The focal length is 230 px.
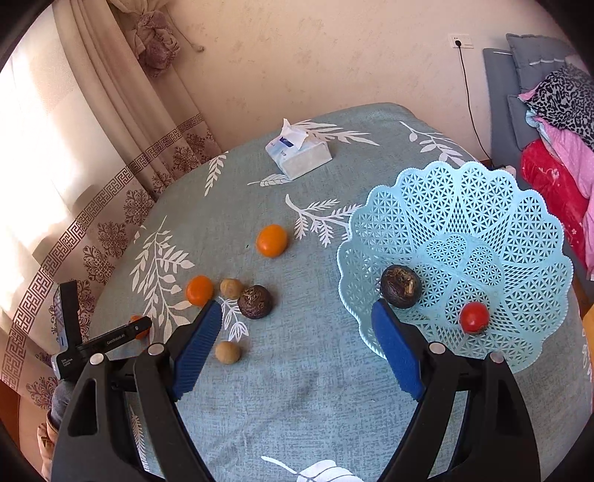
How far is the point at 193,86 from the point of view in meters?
0.92

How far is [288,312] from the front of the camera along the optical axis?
231 mm

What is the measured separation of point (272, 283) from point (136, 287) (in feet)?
1.05

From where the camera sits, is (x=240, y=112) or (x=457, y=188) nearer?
(x=457, y=188)

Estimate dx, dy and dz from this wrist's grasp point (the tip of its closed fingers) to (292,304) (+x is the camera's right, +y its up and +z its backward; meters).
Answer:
(-0.004, -0.028, -0.107)

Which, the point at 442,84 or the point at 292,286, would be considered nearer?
the point at 292,286

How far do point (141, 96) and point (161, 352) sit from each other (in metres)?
0.99

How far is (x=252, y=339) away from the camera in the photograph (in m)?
0.23

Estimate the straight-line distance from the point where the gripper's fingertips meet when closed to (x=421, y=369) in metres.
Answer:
0.08

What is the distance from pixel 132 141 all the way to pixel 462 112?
1.65 meters

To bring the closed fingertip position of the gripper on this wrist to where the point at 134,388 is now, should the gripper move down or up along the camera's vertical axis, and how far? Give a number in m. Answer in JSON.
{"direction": "down", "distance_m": 0.020}

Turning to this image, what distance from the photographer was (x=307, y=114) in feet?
3.46

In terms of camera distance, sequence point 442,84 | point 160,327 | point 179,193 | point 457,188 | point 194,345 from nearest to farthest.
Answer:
point 194,345 < point 457,188 < point 160,327 < point 179,193 < point 442,84

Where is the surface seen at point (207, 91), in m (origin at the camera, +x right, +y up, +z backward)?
(-0.458, 0.805, -0.946)

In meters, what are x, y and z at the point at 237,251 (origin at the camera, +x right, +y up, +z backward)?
(-0.085, -0.012, -0.333)

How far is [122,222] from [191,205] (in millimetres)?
323

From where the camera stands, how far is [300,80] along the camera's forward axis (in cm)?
92.3

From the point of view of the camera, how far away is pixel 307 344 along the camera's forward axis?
19.9 centimetres

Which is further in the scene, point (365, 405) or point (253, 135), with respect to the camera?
point (253, 135)

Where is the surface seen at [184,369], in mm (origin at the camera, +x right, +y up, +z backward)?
(-42, -49, -71)

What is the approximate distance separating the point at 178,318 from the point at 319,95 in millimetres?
1140

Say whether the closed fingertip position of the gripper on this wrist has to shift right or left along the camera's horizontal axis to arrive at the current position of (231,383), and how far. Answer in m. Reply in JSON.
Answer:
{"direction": "left", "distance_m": 0.065}

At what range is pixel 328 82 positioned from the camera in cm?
92.6

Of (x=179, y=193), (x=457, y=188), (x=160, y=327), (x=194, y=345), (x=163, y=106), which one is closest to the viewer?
(x=194, y=345)

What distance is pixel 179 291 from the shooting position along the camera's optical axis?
12.68 inches

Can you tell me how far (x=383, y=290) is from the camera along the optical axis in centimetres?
18.2

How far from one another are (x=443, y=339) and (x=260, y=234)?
236 mm
